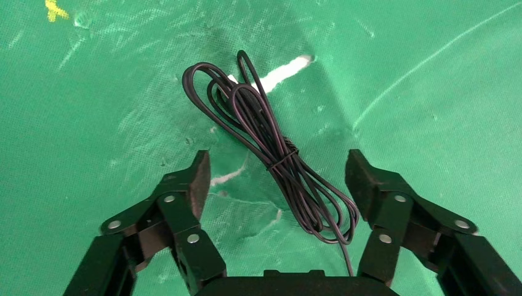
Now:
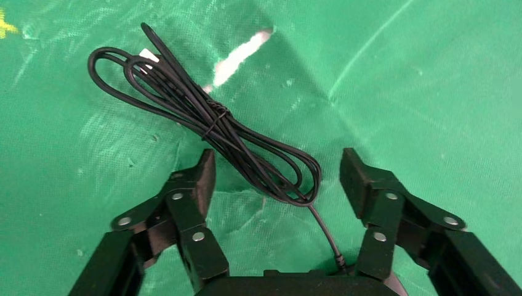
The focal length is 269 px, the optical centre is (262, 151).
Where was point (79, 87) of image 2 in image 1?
[122, 82]
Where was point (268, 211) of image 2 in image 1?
[283, 223]
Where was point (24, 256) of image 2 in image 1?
[46, 236]
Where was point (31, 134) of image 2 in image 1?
[68, 119]
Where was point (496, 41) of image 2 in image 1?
[503, 101]
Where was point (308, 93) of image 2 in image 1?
[335, 121]
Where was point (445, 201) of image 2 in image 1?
hidden
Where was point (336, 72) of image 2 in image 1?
[363, 106]
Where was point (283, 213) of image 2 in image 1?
[295, 226]
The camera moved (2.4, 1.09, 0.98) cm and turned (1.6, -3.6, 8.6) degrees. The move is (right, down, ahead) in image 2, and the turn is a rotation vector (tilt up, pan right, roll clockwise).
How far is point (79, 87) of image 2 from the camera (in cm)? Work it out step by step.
Match in image 1: (122, 82)
Lens distortion: small
Without the rotation = (122, 82) rotated by (-1.6, 3.6, -8.6) degrees = (136, 112)
Disparity in x = 136 - 79 = 57 px
Pixels from centre = 136 - 262 = -126 px
Depth = (focal length * move right - pixels from centre * move ahead) / disparity = (269 * 2.4 - (-126) * 0.98) / 57 = (645.6 - (-123.48)) / 57 = 769.08 / 57 = 13.5 cm
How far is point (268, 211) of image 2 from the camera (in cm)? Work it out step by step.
Match in image 1: (283, 223)
Lens distortion: small
Without the rotation = (283, 223) rotated by (-1.6, 3.6, -8.6) degrees = (312, 226)
Disparity in x = 312 - 268 = 44 px
Pixels from centre = 312 - 262 = 50 px
Depth = (focal length * move right - pixels from centre * move ahead) / disparity = (269 * 2.4 - 50 * 0.98) / 44 = (645.6 - 49) / 44 = 596.6 / 44 = 13.6 cm
